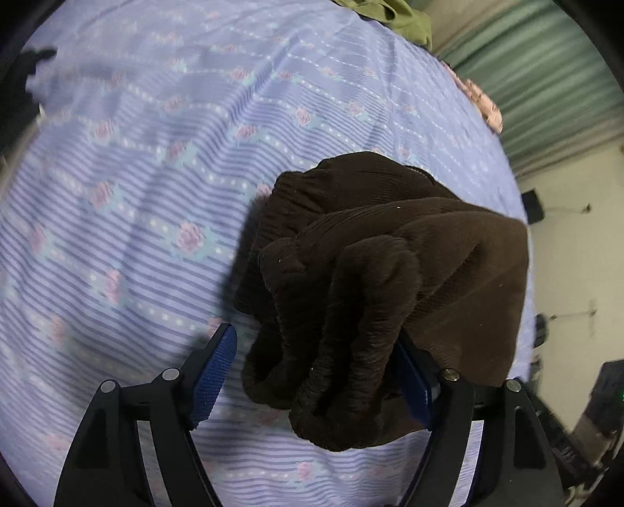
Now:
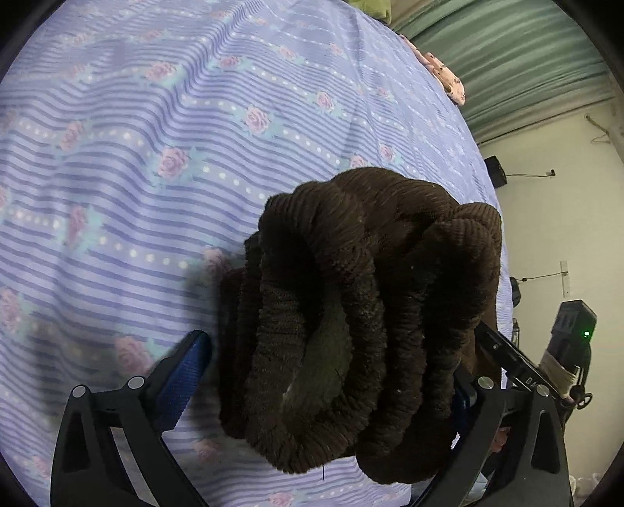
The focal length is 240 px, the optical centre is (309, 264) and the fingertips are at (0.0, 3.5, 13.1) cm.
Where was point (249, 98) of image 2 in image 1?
[298, 102]
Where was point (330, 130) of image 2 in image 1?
[357, 128]
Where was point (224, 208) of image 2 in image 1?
[275, 163]
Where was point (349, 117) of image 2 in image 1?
[373, 122]
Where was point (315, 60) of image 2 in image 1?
[350, 79]
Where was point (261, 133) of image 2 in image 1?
[305, 125]
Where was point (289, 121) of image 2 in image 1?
[325, 119]
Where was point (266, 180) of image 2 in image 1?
[305, 153]
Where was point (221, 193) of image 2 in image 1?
[275, 153]
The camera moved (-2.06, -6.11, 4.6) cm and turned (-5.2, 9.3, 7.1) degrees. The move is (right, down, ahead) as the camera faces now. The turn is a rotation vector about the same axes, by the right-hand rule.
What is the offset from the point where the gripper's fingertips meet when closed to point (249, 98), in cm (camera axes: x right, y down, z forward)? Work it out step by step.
In image 1: (298, 102)
Lens distortion: too large to triangulate
Estimated depth ≈ 12.9 cm
Right of the camera ≈ -4.0 cm
Down from the camera ≈ -11.1 cm
Offset = (right, down, depth) - fingertips = (-4.0, -11.1, 12.9) - (0.0, 3.5, 13.1) = (-4.0, -14.6, -0.2) cm
Between the fingers? no
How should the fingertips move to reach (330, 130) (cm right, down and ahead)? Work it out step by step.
In image 1: (357, 128)
Lens distortion: too large to triangulate
Estimated depth ≈ 16.3 cm
Right of the camera ≈ 1.6 cm
Down from the camera ≈ -10.3 cm
Offset = (right, down, depth) - fingertips = (1.6, -10.3, 16.3) - (0.0, 3.5, 13.1) = (1.6, -13.8, 3.2) cm
Between the fingers? no
